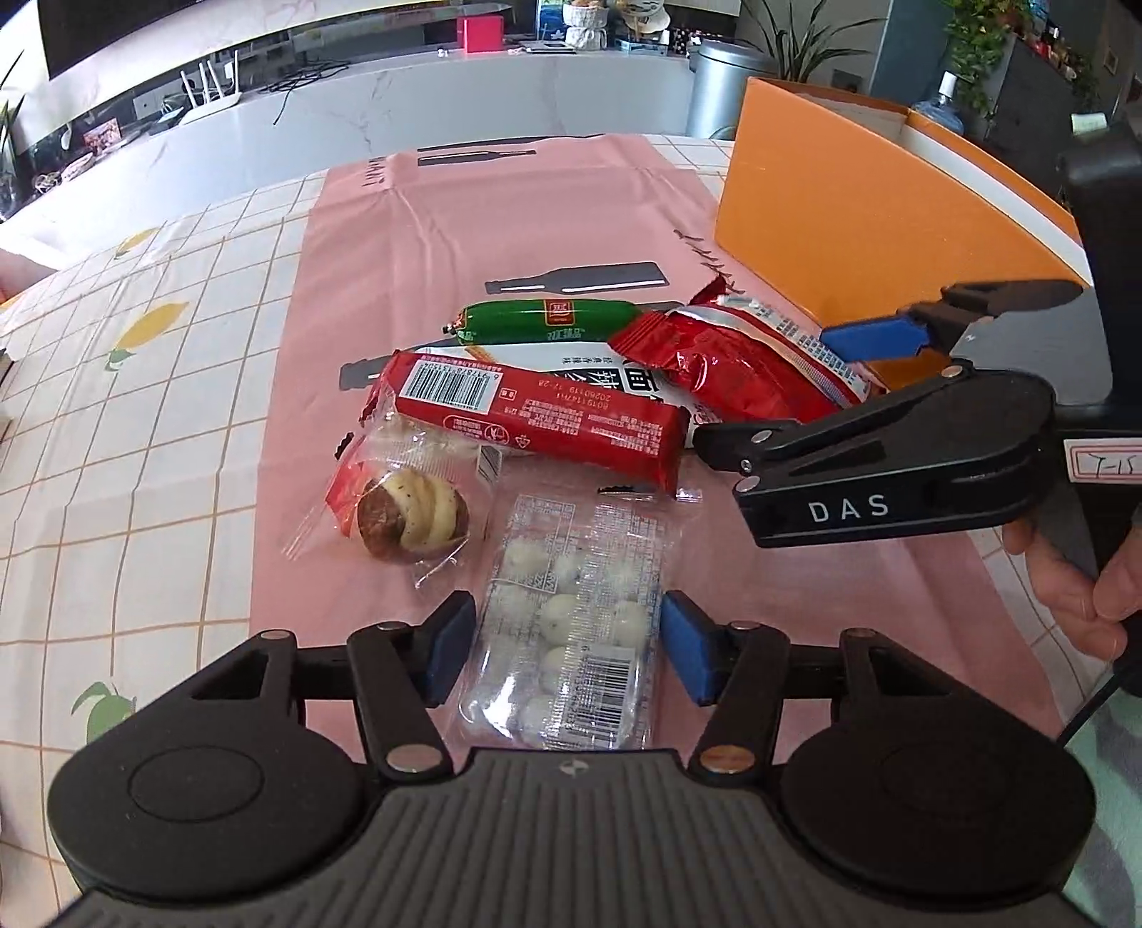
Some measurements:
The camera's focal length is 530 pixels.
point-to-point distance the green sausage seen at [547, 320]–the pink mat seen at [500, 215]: 0.142 m
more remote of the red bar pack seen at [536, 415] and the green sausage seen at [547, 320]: the green sausage
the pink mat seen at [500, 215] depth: 0.314 m
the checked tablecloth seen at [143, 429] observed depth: 0.201 m
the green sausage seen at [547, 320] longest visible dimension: 0.079 m
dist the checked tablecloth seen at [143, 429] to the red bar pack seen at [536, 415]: 0.203 m
